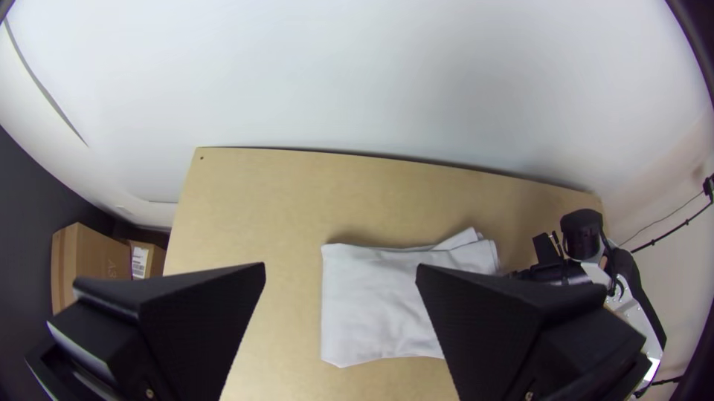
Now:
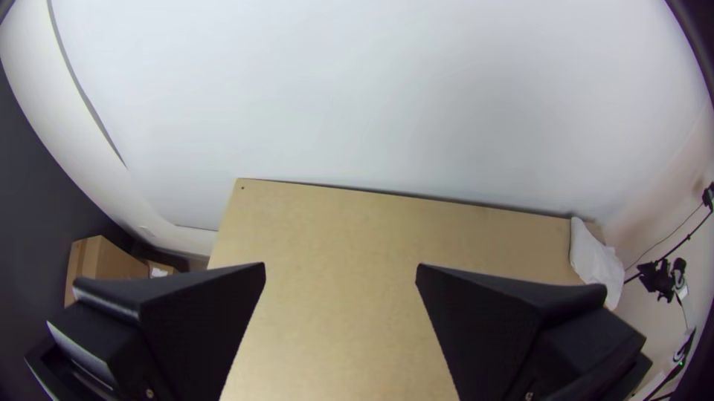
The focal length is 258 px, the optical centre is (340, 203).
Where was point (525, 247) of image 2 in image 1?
[521, 218]
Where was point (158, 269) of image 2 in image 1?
[139, 248]
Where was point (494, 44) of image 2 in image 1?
out of view
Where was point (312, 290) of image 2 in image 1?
[280, 272]
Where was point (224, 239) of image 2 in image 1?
[185, 218]
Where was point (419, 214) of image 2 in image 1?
[402, 179]
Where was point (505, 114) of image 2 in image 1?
[504, 68]
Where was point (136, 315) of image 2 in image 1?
on the gripper
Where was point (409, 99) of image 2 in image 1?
[386, 46]
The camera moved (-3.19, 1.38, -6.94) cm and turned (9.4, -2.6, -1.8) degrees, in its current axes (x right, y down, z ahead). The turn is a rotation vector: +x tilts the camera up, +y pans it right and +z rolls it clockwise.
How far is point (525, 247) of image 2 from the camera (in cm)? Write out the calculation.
Same point in image 1: (521, 218)
Lens distortion: too large to triangulate
Estimated depth ≈ 51.9 cm
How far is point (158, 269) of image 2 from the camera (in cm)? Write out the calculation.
Same point in image 1: (139, 248)
Lens distortion: too large to triangulate
Estimated depth ≈ 103.5 cm
